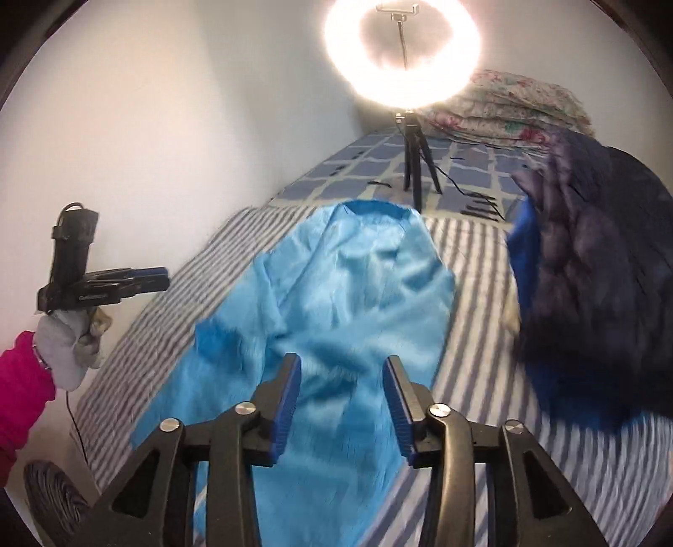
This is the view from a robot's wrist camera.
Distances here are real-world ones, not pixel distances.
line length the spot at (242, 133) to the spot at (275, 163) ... 0.146 m.
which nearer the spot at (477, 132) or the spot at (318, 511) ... The spot at (318, 511).
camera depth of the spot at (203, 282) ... 0.459 m.
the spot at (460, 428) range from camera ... 0.066 m.
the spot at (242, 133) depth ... 0.548 m.
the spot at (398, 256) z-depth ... 0.344 m.
